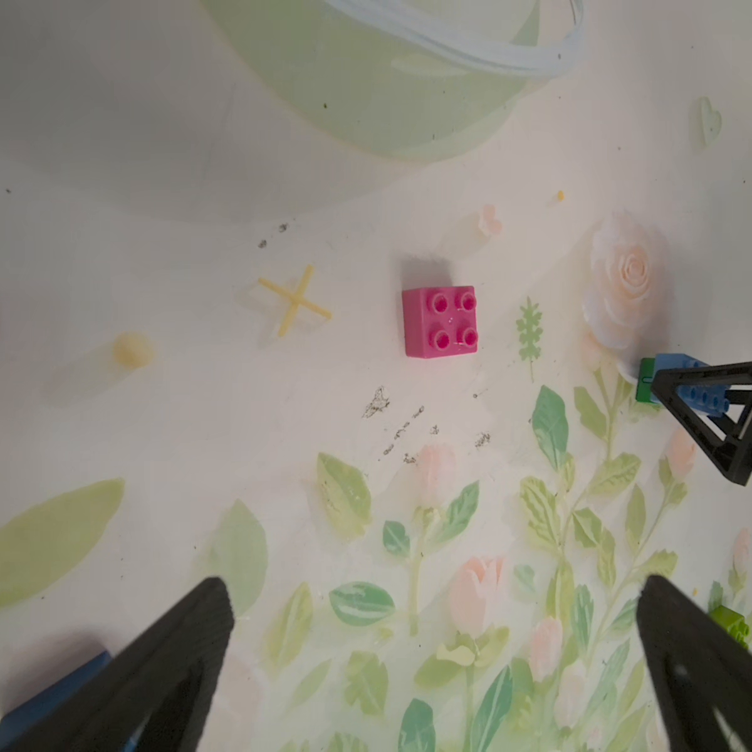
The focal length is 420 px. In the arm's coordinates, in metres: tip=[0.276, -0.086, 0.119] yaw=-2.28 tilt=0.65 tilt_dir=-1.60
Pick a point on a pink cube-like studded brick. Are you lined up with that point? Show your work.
Pink cube-like studded brick: at (440, 309)
Where the gripper would land, going straight down: (313, 465)
Gap right in the picture ≈ 0.058 m
Gap up in the picture ≈ 0.067 m
Picture right, in the arm's axes = (cos(yaw), sin(yaw)) = (cos(-2.28), sin(-2.28)) = (-0.651, -0.759)
Picture up, in the arm's axes = (-sin(yaw), cos(yaw)) = (0.759, -0.651)
Move = gap right × picture right + gap up × picture up = 0.058 × (-0.651, -0.759) + 0.067 × (0.759, -0.651) = (0.013, -0.088) m
Goal = tip + move = (0.276, -0.086) + (0.013, -0.088) = (0.289, -0.174) m
Distance to move = √(0.013² + (-0.088)²) = 0.089 m
Lined up (within 0.02 m)? 0.089 ≥ 0.02, so no
